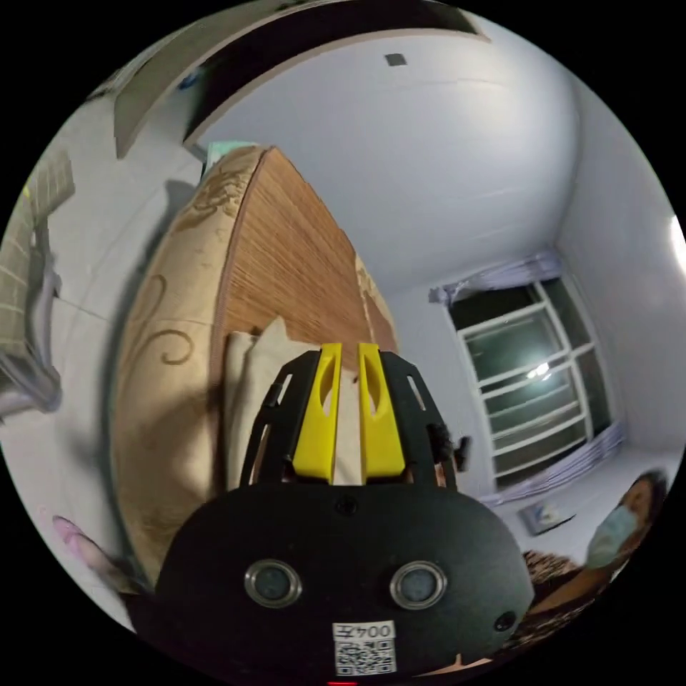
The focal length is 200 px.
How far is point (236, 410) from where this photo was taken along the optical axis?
0.317 m

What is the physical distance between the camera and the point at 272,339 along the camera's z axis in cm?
45.3

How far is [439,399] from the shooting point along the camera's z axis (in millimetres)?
2573
